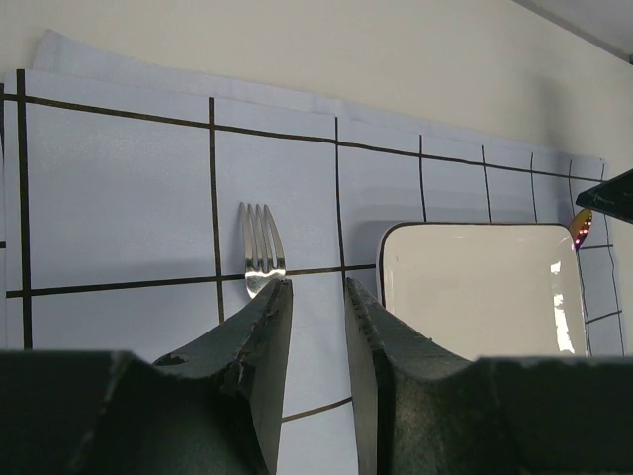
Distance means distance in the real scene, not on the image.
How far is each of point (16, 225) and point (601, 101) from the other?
0.65 meters

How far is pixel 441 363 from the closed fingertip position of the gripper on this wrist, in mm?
84

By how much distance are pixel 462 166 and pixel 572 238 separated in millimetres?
140

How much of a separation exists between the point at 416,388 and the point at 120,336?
172 mm

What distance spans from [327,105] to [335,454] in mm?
220

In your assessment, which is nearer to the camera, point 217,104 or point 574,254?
point 217,104

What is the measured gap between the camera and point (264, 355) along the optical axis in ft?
0.27

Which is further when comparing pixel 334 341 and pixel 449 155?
pixel 449 155

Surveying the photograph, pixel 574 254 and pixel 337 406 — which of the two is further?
pixel 574 254

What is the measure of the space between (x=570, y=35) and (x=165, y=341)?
57.6cm

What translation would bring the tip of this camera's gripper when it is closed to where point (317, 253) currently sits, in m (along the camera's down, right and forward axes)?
(-0.010, 0.001, 0.091)

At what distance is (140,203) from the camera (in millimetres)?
188

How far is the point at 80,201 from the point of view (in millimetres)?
174

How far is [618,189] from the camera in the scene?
0.37 meters

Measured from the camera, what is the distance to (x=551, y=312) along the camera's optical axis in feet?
1.21

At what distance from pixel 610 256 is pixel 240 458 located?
558 mm

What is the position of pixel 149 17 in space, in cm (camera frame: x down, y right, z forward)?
(-11.7, -8.7, 20.0)

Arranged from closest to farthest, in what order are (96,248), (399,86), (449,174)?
(96,248) < (399,86) < (449,174)

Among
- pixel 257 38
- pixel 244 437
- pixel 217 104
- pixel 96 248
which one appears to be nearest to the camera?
pixel 244 437

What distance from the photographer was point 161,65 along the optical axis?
0.20 metres

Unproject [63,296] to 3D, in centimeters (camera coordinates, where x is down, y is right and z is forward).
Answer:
(2.4, -11.1, 16.8)

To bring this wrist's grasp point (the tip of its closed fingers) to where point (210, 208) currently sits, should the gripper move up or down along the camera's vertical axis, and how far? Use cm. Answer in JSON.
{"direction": "up", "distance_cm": 3.6}

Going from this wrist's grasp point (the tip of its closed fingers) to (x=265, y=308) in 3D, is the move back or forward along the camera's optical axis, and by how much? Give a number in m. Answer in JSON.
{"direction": "back", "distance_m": 0.041}

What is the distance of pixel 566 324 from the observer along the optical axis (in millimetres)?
363

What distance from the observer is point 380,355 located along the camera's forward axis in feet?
0.25

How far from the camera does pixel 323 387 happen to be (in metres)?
0.23

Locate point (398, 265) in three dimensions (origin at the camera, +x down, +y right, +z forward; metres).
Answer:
(0.016, 0.054, 0.259)
